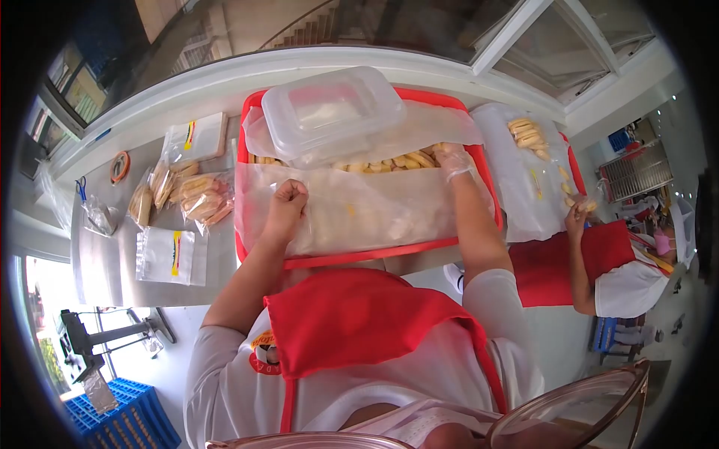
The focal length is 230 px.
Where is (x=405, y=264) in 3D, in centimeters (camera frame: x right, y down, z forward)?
(12.2, 11.2, 67.5)

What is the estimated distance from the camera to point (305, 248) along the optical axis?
1.383 ft

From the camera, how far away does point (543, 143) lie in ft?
1.931

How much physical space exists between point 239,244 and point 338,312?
0.246 m

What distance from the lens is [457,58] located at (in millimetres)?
574

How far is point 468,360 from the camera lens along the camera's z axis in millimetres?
196

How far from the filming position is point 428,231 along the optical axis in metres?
0.462

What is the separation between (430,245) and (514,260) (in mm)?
526

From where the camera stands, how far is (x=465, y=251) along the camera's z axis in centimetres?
39.8

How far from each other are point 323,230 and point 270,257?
137mm

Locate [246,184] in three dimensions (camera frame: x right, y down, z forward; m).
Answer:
(-0.233, -0.083, 0.406)

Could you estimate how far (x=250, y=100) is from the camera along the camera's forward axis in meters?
0.437

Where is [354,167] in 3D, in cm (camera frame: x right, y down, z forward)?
(-2.1, -13.0, 49.6)

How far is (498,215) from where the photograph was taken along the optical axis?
515 mm

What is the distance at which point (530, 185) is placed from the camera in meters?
0.564

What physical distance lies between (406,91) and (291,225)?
49.3 centimetres

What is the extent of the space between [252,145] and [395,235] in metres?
0.336

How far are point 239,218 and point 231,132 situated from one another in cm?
30.2
